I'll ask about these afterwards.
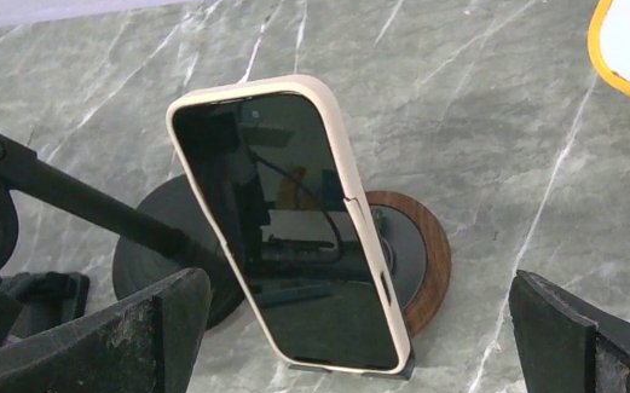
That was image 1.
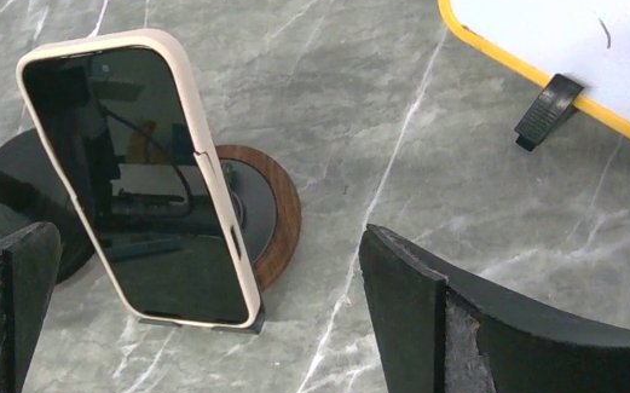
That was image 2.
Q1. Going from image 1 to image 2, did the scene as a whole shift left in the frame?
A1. Yes

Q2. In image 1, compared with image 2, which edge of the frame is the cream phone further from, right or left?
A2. Left

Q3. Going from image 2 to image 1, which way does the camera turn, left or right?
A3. Left

